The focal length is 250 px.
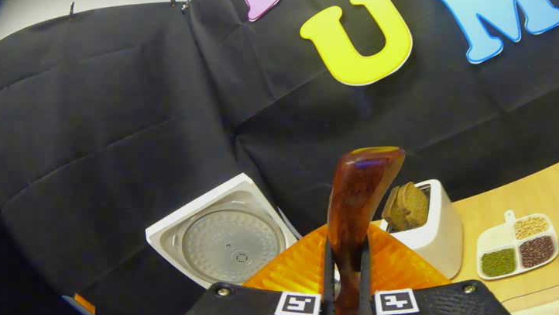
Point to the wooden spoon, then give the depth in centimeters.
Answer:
(354, 223), 10.1 centimeters

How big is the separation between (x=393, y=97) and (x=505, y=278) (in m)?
0.634

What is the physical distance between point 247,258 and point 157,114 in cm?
80.2

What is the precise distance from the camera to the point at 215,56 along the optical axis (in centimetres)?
103.9

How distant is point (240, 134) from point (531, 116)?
1084mm

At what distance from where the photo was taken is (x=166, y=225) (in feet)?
1.227

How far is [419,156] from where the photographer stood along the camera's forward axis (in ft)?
2.287

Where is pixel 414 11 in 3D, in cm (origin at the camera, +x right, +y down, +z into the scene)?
(35.9, -46.1, 50.6)

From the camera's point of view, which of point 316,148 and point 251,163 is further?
point 251,163

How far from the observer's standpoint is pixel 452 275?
0.350m

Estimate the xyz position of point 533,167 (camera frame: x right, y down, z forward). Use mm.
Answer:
(734, 82, 450)

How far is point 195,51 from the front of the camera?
3.584 feet

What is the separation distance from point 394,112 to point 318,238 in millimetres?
675

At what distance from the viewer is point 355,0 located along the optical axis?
23.41 inches

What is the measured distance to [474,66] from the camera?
0.471 m

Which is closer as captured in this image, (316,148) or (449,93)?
(449,93)

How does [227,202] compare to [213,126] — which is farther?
[213,126]

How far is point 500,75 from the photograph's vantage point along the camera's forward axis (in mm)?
431
